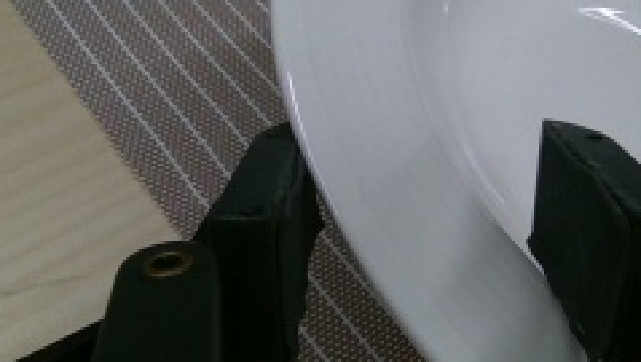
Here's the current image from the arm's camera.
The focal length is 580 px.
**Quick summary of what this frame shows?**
Two black gripper fingers are at the edge of a white plate, which sits on a striped woven placemat on a light wood surface.

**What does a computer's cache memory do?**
It keeps frequently used data close to the processor so it can be accessed faster.

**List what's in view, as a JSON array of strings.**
["white plate", "striped placemat", "light wood surface", "black gripper fingers"]

**Compute the depth of point column 14, row 290 in camera coordinates.**
17.3 cm

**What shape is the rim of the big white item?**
Its rim is curved, like part of a circle.

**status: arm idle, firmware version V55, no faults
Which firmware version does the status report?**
The status reports firmware version V55.

